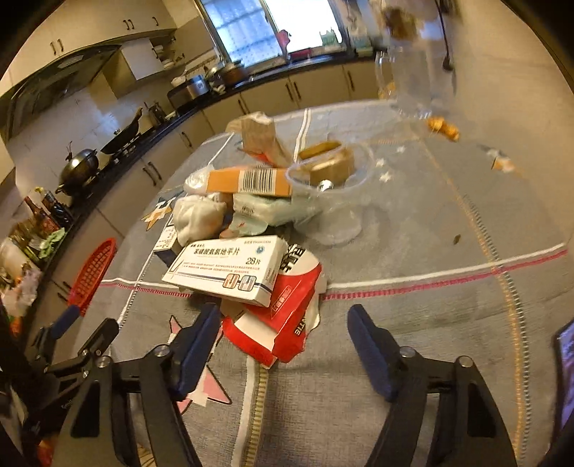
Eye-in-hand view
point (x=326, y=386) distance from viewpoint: 12.5 cm
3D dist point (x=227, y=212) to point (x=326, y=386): 18.6 cm
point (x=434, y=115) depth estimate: 31.2 cm
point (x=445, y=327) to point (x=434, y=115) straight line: 43.0 cm
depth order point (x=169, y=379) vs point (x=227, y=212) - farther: point (x=227, y=212)
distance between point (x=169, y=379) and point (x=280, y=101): 161.5 cm
